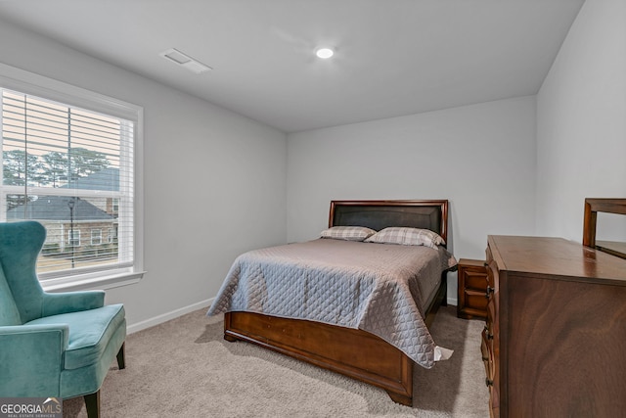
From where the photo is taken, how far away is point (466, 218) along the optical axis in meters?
3.51

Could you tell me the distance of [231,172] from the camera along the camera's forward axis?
3752mm

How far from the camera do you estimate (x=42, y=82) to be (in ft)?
6.98

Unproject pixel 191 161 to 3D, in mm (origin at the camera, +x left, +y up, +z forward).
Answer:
(1401, 551, 3236)

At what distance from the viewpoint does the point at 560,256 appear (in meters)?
1.23

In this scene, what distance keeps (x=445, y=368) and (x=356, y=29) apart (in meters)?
2.56

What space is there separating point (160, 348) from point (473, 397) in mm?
2383

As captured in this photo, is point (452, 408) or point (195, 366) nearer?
point (452, 408)

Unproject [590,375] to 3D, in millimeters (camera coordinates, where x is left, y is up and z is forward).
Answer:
(-893, -536, 906)

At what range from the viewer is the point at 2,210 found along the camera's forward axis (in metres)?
1.98

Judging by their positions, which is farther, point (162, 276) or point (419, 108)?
point (419, 108)

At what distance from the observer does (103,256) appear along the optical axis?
2.55 m

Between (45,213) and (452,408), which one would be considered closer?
(452,408)

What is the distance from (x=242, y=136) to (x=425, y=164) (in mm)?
2530

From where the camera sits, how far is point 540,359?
960 millimetres

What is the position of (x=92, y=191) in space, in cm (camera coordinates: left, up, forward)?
(194, 15, 248)

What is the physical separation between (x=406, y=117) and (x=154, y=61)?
302 cm

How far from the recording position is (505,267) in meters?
1.04

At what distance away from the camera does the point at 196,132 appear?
3287 mm

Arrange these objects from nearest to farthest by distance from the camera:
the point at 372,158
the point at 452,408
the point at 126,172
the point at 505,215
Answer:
the point at 452,408 < the point at 126,172 < the point at 505,215 < the point at 372,158

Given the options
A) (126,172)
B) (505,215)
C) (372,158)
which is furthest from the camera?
(372,158)

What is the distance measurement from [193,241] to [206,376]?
64.9 inches

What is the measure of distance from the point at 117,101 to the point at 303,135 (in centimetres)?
272
